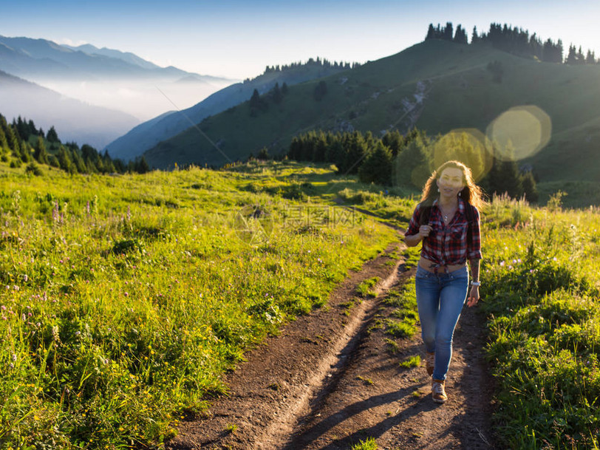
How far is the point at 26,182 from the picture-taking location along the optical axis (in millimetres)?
15331

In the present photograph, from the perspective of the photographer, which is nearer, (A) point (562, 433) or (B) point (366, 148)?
(A) point (562, 433)

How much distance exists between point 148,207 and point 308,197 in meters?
12.9

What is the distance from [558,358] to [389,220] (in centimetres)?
1714

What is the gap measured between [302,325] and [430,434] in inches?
127

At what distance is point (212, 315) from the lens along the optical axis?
5.98 m

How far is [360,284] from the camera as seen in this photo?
9.55 m

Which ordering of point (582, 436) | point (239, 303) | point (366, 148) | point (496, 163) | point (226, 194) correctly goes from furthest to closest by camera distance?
point (366, 148), point (496, 163), point (226, 194), point (239, 303), point (582, 436)

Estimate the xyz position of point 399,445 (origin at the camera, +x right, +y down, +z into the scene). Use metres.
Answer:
(1.18, 2.63, 3.98)

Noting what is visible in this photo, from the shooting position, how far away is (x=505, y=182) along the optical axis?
49.9 metres

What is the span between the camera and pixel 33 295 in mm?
5207

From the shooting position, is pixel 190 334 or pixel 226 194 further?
pixel 226 194

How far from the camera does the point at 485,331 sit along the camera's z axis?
7.10 m

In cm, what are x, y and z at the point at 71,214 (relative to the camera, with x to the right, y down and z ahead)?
(-820, -37, 1182)

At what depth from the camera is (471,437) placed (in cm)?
420

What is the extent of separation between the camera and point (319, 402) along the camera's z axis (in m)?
4.79

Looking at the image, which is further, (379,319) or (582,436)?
(379,319)

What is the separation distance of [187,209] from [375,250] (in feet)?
26.9

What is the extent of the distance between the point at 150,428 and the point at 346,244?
9.77 meters

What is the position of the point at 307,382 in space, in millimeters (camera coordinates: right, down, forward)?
(120, 2478, 5253)

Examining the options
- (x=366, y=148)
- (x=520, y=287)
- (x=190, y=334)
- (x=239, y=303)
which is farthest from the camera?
(x=366, y=148)

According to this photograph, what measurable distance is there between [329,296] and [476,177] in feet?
152

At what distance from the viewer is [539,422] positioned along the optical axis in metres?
4.05
